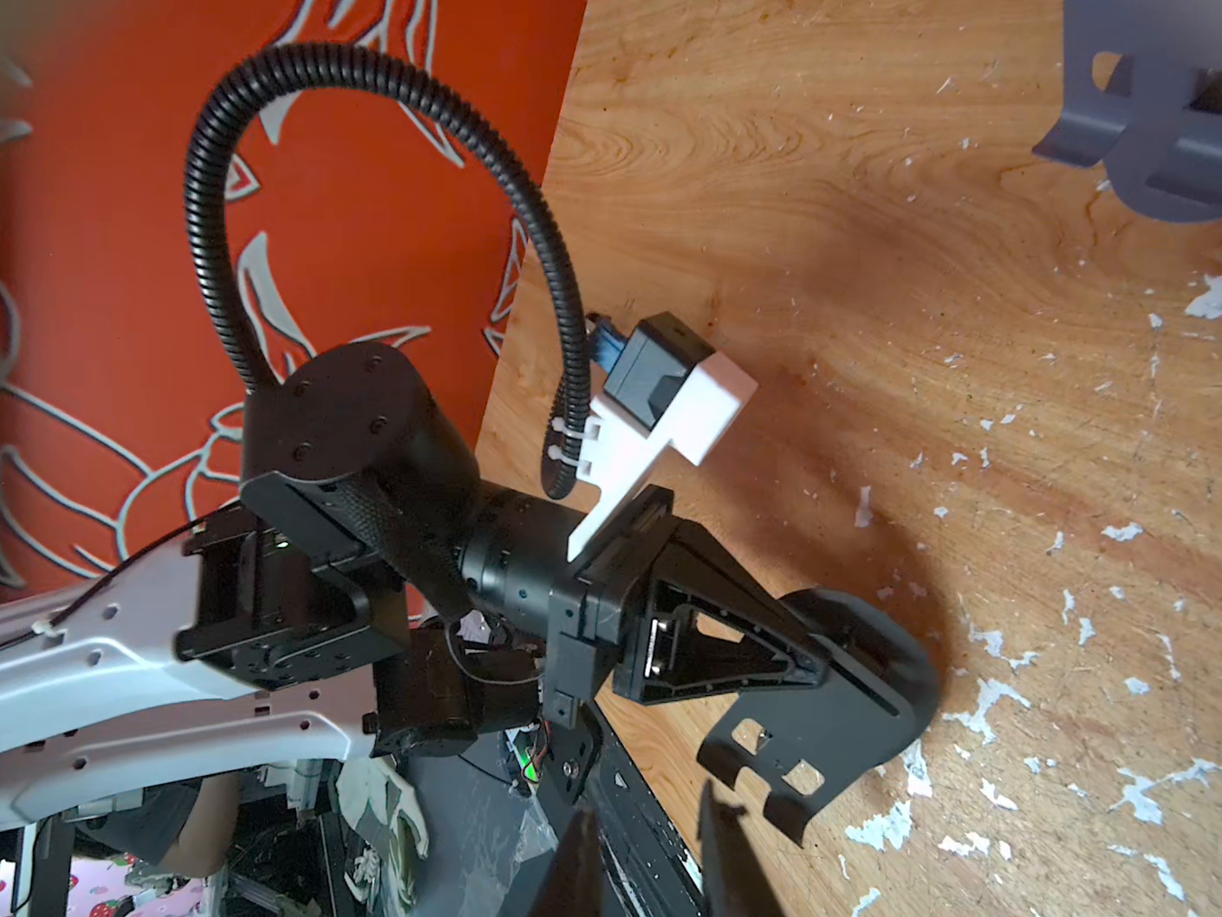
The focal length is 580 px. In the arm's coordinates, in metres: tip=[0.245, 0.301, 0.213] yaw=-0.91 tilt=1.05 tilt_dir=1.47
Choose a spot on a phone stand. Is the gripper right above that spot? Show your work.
Phone stand: at (859, 695)
Going straight down, the gripper lands at: (1071, 720)
Offset right in the picture ≈ -0.061 m
Offset up in the picture ≈ 0.005 m
Picture right, in the arm's axes = (cos(yaw), sin(yaw)) = (cos(-0.91), sin(-0.91)) = (0.614, -0.790)
Picture up, in the arm's axes = (-sin(yaw), cos(yaw)) = (0.790, 0.614)
Move = offset right × picture right + offset up × picture up = -0.061 × (0.614, -0.790) + 0.005 × (0.790, 0.614) = (-0.034, 0.051) m
Goal = tip + move = (0.245, 0.301) + (-0.034, 0.051) = (0.211, 0.352) m
Distance to move = √((-0.034)² + 0.051²) = 0.061 m
Lined up (within 0.02 m)? 0.061 ≥ 0.02, so no
